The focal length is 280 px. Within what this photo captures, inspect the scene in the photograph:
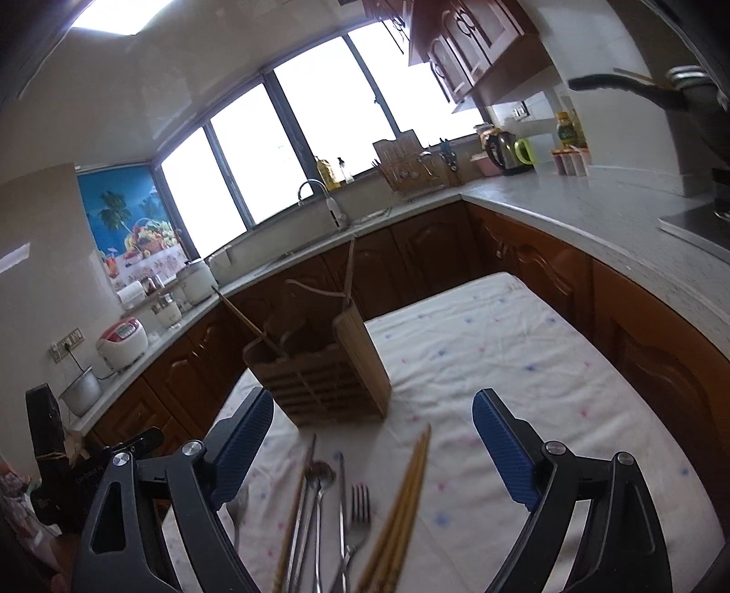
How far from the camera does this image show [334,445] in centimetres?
32.0

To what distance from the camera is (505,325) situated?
0.379 meters

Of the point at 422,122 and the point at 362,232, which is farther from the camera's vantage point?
the point at 422,122

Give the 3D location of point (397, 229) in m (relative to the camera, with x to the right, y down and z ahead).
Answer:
(0.120, -0.383, 1.241)

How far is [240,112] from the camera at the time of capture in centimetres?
161.8

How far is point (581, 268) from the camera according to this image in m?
0.358

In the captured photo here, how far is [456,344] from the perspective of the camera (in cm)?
39.7

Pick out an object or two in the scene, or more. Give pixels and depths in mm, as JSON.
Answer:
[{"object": "fork", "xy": [358, 516], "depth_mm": 215}, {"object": "spoon", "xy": [320, 475], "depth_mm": 272}]

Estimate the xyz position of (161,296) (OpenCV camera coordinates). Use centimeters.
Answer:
(-133.9, -10.9, 143.1)

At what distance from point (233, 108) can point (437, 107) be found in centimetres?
157.0

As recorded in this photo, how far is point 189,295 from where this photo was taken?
1682 millimetres

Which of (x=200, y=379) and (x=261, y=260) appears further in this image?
(x=261, y=260)

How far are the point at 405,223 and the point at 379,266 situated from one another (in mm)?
238

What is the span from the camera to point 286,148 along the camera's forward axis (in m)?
1.754

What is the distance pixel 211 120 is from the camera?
1.634 m

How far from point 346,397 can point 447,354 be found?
6.14 inches

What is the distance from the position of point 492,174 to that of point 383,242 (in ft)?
2.577

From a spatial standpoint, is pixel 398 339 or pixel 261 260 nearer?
pixel 398 339
